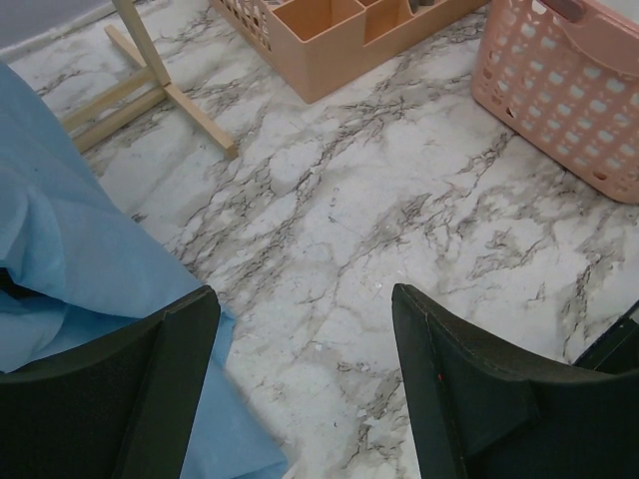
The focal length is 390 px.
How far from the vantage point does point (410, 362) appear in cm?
12.1

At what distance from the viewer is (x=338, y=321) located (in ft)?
1.209

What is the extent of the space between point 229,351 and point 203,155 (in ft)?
0.745

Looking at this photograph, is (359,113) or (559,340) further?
(359,113)

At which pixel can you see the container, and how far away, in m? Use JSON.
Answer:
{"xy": [569, 90], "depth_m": 0.353}

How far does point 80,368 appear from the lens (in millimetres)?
71

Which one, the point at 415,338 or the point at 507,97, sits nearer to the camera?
the point at 415,338

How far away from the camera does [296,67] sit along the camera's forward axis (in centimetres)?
44.1

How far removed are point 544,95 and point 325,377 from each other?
0.341 m

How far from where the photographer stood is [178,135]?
1.519 feet

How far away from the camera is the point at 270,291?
38.2 cm

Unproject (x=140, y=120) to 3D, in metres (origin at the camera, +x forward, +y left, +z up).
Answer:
(0.474, 0.223, 0.152)

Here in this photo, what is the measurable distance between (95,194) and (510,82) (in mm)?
405

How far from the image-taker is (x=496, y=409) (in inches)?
2.47

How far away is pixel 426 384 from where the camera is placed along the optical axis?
4.06 inches

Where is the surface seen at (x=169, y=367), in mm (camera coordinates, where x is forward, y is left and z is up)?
(101, 40, -32)

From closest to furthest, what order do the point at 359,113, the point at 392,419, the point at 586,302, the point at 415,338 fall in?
1. the point at 415,338
2. the point at 392,419
3. the point at 586,302
4. the point at 359,113

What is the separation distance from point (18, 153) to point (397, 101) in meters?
0.382
